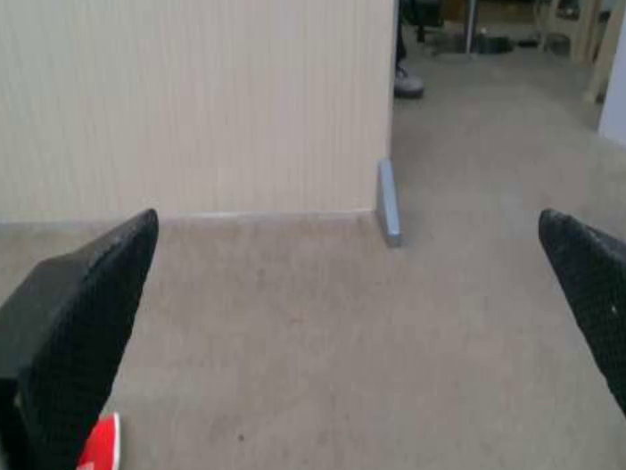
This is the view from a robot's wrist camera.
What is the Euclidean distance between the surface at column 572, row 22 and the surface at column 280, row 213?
216.6cm.
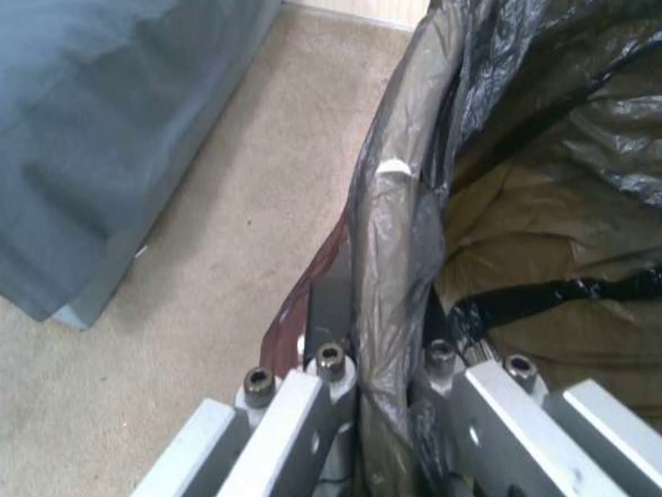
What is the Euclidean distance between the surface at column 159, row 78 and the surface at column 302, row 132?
30.9cm.
